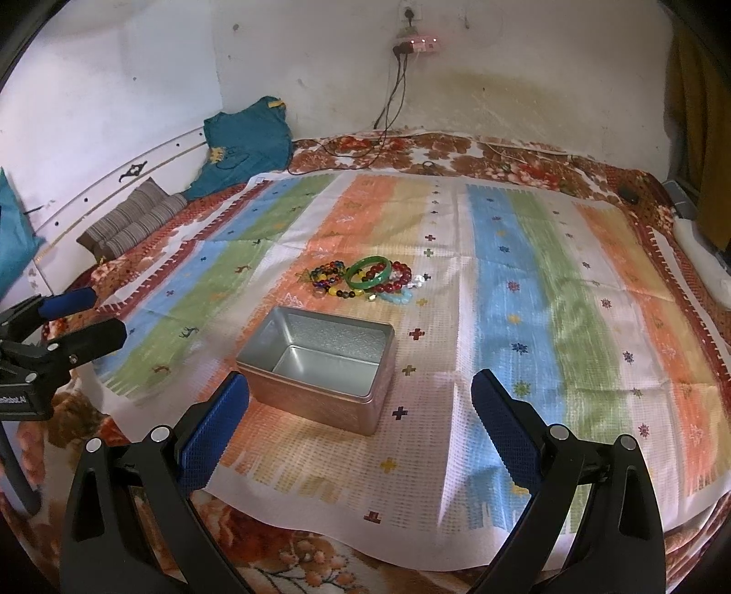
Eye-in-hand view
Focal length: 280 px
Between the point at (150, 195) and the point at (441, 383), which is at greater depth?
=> the point at (150, 195)
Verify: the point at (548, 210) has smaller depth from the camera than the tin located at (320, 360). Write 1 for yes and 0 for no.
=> 0
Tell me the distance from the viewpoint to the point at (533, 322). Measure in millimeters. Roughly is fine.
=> 343 mm
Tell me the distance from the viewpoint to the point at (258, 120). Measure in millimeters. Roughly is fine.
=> 1002 mm
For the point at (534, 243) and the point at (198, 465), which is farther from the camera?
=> the point at (534, 243)
